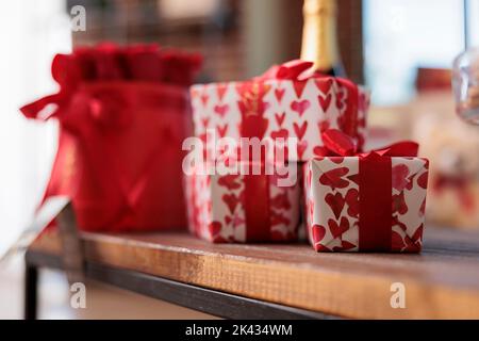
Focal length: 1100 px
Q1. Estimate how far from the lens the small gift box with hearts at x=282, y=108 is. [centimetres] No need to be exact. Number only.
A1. 117

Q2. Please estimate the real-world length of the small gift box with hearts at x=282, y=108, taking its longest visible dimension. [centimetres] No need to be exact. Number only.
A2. 19

